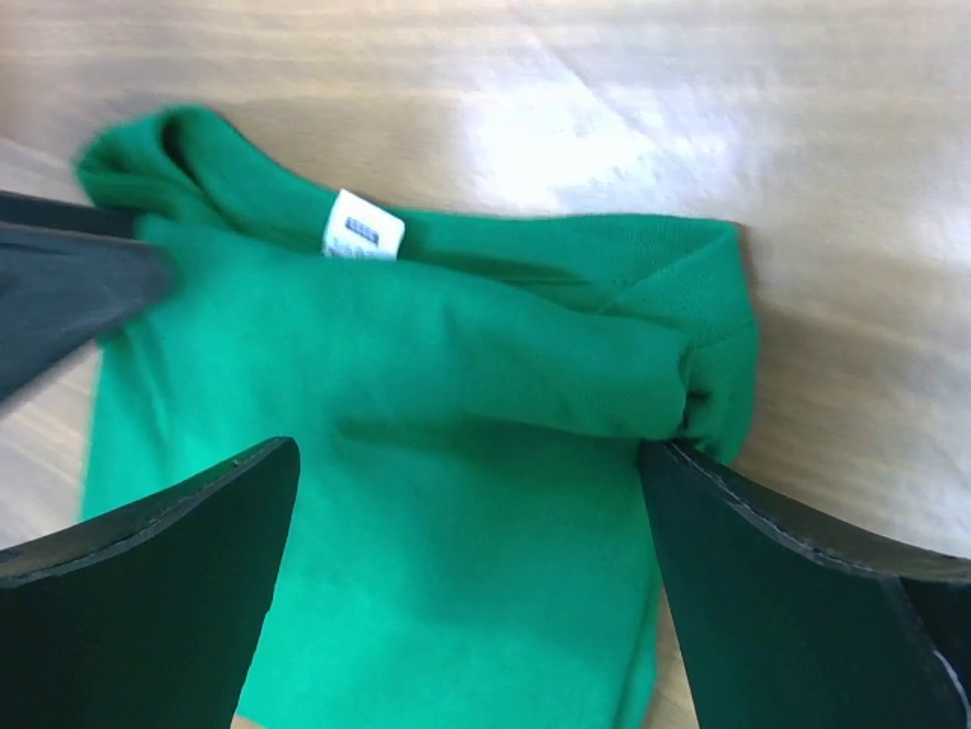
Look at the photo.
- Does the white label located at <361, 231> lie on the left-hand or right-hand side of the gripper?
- left
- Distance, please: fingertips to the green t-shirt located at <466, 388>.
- 1.5 cm
